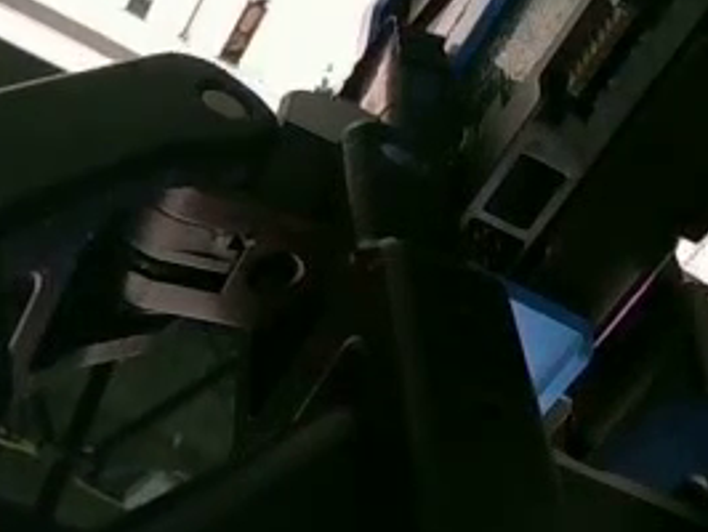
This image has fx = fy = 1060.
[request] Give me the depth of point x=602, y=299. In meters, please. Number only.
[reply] 0.120
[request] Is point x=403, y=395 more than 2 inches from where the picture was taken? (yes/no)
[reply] yes
